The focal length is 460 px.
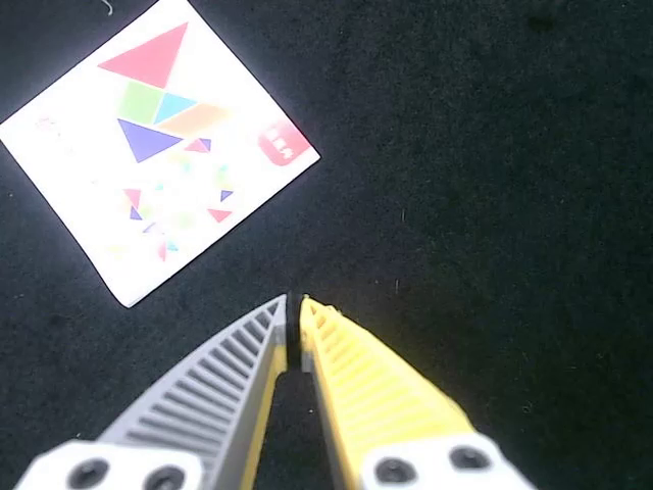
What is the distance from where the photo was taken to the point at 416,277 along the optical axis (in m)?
0.19

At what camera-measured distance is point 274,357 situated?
0.12m

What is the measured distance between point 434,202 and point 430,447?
0.13 metres

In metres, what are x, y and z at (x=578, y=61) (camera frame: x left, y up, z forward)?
(-0.111, 0.075, 0.196)

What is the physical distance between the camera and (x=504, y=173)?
191 mm

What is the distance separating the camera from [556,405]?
178 mm

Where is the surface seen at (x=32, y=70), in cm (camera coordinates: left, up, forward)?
(12.2, 7.3, 20.1)

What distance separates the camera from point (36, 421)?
0.600ft

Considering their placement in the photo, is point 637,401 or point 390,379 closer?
point 390,379

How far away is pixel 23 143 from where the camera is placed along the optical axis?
0.20 meters

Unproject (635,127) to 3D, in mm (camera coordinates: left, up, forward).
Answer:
(-132, 46, 192)

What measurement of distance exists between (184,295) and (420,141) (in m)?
0.12

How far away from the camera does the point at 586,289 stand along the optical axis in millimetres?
184

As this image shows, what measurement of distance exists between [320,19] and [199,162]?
8.1 centimetres

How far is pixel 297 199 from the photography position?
0.19 m

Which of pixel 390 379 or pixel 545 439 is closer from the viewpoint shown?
pixel 390 379

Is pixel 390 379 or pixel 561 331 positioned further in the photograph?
pixel 561 331

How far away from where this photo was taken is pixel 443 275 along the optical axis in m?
0.19

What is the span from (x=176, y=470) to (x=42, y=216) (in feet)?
0.52

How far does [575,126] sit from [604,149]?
0.59 inches

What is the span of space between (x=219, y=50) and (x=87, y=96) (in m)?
0.06
